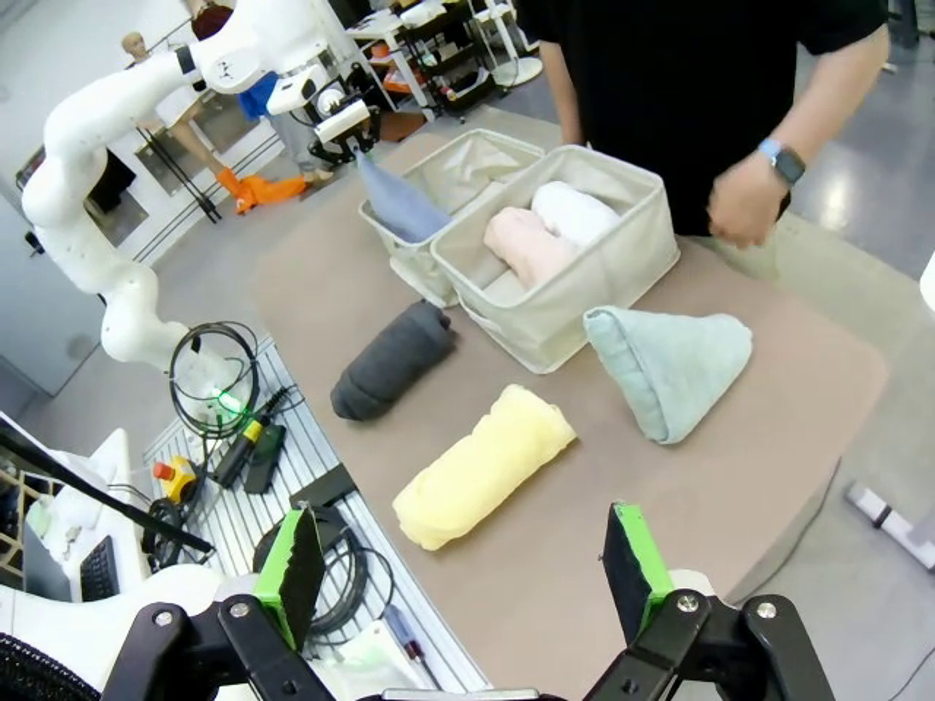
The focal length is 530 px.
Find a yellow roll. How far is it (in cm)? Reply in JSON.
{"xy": [482, 463], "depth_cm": 58.3}
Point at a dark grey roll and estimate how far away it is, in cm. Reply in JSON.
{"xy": [392, 361], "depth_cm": 74.3}
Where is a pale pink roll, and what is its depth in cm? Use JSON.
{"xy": [516, 240], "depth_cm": 74.9}
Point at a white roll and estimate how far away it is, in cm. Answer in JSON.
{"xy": [573, 212], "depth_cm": 72.5}
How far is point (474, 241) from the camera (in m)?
0.78
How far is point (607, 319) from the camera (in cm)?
46.4
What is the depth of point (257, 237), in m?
3.27
